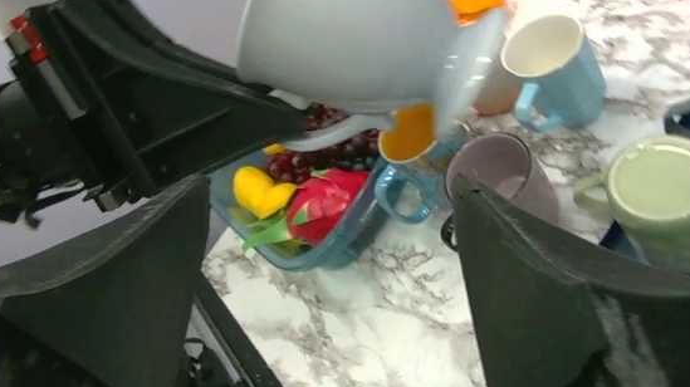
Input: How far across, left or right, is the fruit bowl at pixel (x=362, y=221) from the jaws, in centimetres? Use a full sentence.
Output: For the fingers to line up with the fruit bowl at pixel (x=362, y=221), the hand should shift 2.2 centimetres right.
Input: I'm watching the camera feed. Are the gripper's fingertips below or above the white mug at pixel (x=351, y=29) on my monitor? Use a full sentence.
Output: The gripper's fingertips appear below the white mug at pixel (x=351, y=29) in the image.
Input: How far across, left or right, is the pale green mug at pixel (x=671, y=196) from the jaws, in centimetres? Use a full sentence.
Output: For the fingers to line up with the pale green mug at pixel (x=671, y=196), the hand should shift 24.0 centimetres right.
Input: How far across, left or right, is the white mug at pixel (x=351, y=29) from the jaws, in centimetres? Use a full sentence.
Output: For the fingers to line up with the white mug at pixel (x=351, y=29), the hand should shift 0.7 centimetres right.
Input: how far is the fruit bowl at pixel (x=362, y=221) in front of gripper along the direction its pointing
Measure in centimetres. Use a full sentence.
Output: Only counting the approach direction, the fruit bowl at pixel (x=362, y=221) is forward of the fingertip plane by 19.4 centimetres.
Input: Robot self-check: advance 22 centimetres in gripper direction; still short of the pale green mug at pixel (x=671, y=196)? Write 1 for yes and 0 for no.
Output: 0
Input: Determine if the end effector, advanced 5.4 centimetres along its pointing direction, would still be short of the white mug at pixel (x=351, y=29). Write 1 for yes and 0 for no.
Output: 1
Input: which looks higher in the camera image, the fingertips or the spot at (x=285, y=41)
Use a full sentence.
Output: The spot at (x=285, y=41) is higher in the camera image.
